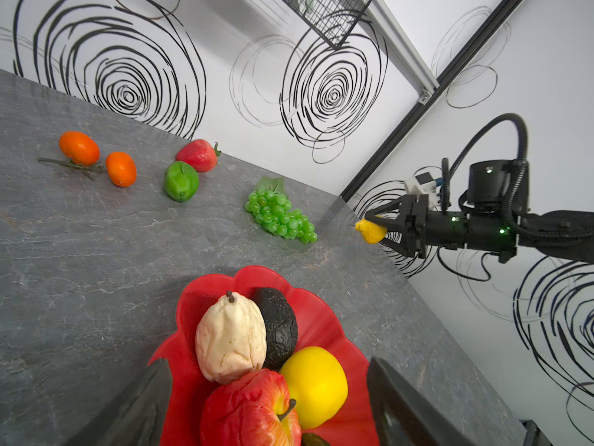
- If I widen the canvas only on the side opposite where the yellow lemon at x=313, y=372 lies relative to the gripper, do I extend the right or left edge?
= left
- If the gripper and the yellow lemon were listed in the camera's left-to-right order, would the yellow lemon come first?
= no
